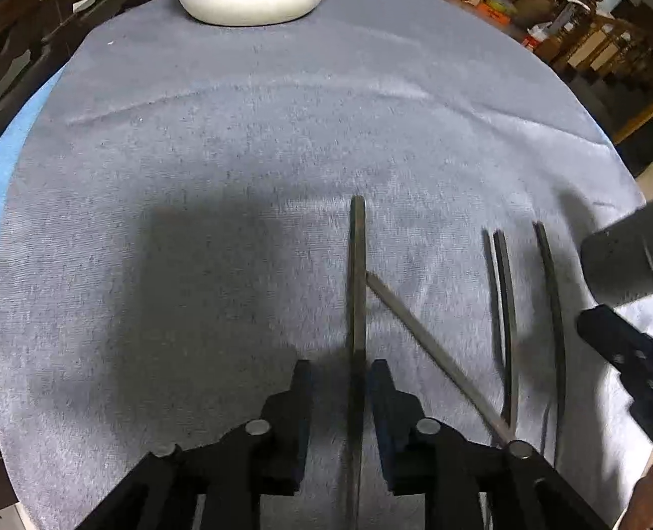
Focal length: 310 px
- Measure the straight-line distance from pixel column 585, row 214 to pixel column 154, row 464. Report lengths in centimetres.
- 39 centimetres
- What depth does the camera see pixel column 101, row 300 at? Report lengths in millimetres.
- 122 millimetres
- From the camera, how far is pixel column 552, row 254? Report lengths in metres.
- 0.20 metres
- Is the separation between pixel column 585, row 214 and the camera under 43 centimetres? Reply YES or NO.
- YES
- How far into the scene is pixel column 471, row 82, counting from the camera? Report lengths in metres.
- 0.27 metres
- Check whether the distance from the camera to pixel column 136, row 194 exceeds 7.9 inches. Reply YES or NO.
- NO
